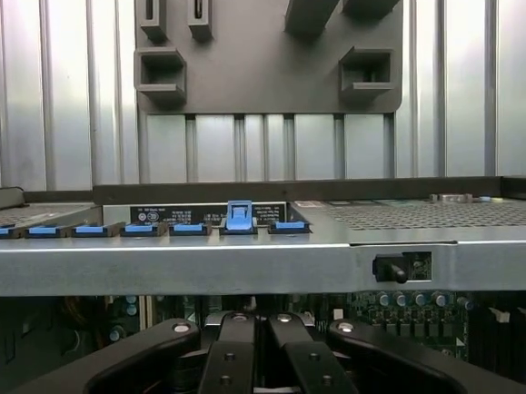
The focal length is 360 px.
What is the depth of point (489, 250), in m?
0.119
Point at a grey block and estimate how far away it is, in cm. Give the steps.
Position in the image: (200, 25)
Edges: (188, 9), (212, 9)
Apparent size = 212 − 188 = 24 px
True size ≈ 1.8 cm
Distance = focal length × true size / apparent size = 360 × 1.8 / 24 = 27.0 cm
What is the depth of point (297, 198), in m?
0.273
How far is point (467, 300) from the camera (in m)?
0.265
